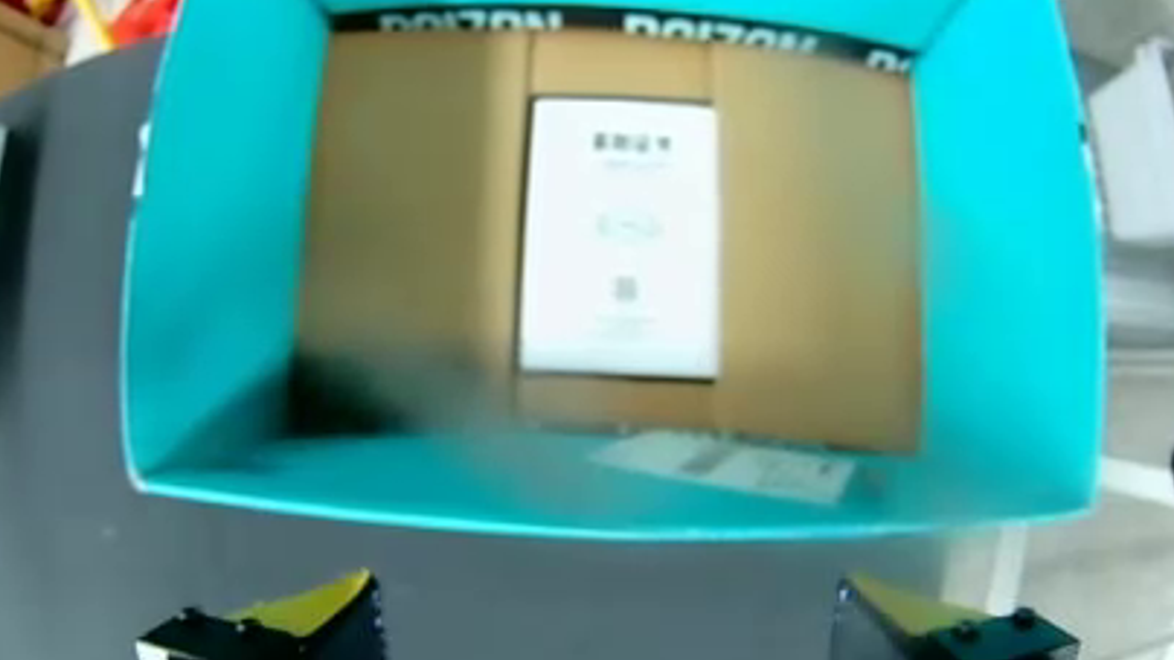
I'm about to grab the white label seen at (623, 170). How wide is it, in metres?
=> 0.112 meters
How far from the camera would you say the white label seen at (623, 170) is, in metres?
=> 0.347 meters
